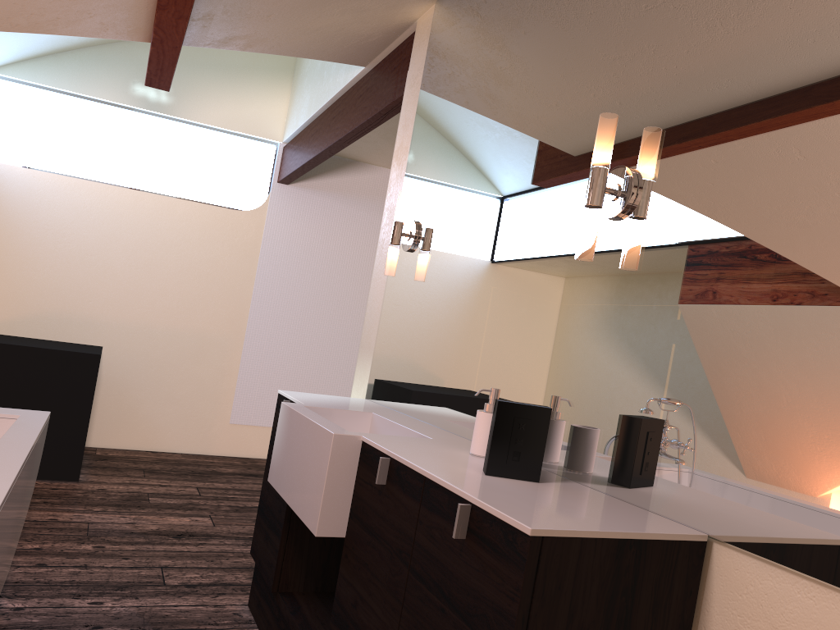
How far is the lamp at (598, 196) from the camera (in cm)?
164.0
